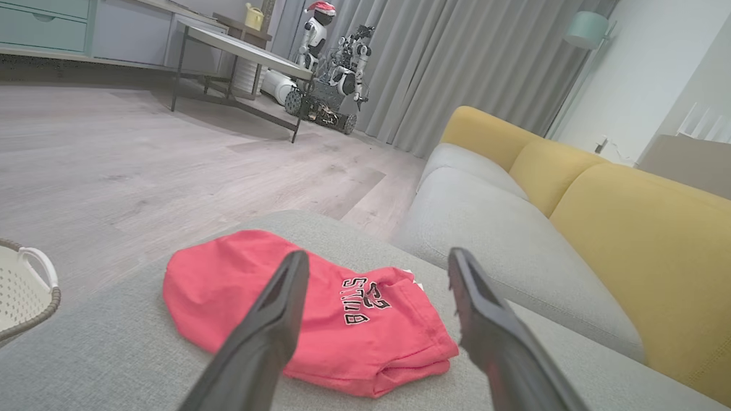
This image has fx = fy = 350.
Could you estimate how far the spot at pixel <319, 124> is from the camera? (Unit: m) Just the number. 3.33
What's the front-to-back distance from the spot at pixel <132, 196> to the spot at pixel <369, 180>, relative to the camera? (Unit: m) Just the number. 1.16
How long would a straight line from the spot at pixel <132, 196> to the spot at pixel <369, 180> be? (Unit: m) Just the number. 1.39
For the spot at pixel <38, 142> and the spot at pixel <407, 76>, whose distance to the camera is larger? spot at pixel <407, 76>
